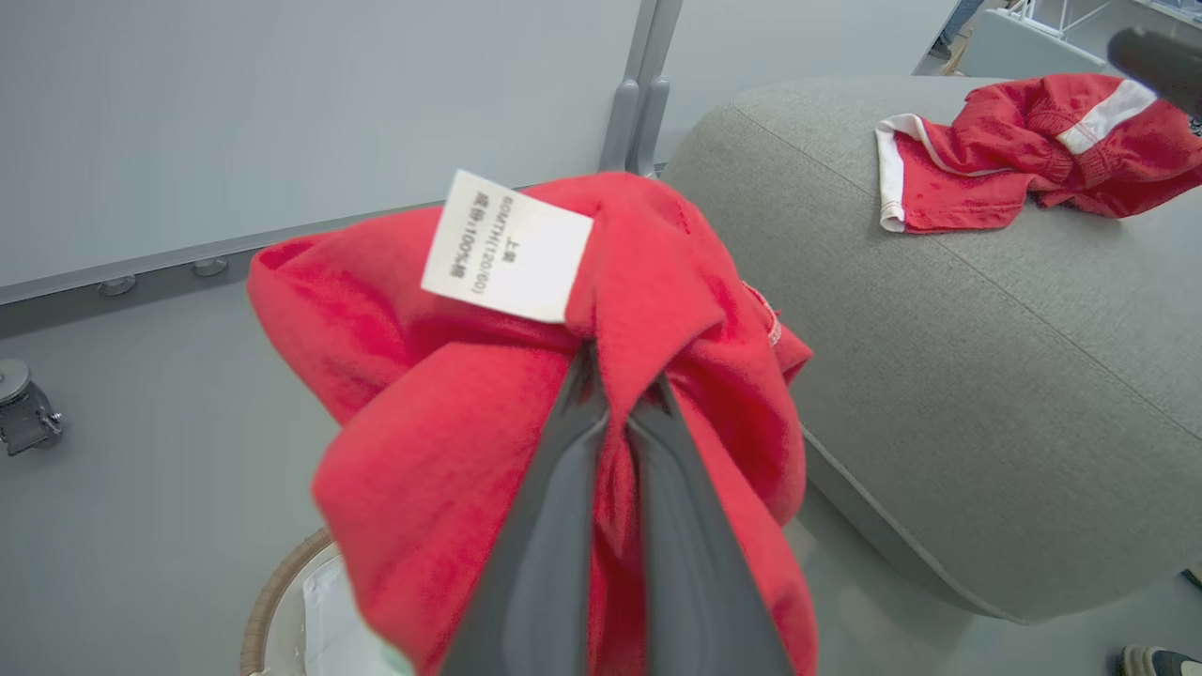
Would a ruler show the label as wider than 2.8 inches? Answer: Nope.
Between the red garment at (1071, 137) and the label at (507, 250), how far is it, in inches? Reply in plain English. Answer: 18.4 inches
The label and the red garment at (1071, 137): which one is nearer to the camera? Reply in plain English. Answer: That's the label.
